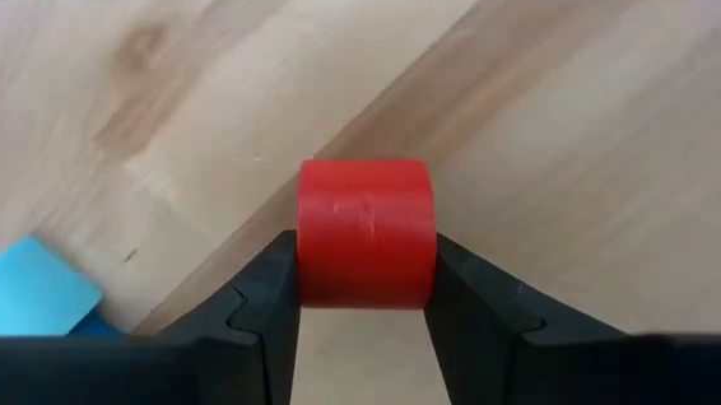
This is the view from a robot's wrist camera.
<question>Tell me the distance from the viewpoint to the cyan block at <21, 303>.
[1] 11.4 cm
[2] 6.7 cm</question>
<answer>[1]</answer>
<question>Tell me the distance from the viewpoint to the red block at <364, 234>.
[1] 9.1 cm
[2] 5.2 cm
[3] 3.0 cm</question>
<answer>[1]</answer>
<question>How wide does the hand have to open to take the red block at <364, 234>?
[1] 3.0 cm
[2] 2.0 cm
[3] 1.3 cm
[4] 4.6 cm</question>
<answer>[1]</answer>
